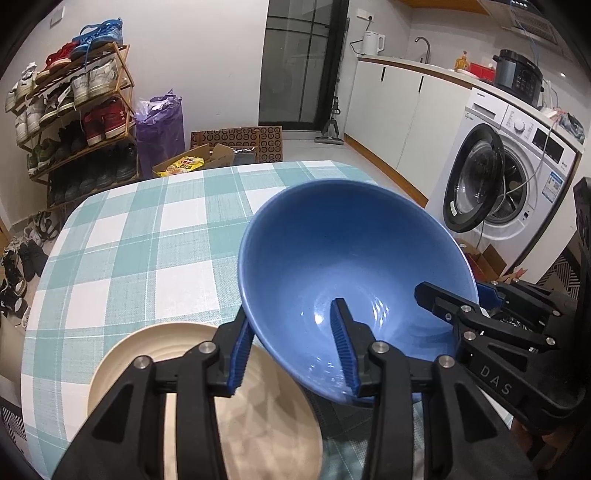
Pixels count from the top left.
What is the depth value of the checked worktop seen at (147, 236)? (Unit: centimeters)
29.1
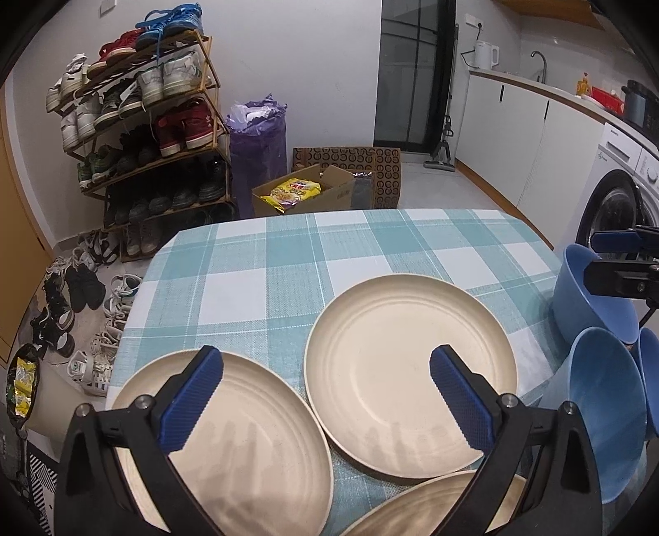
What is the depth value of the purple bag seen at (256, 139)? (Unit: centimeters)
65.2
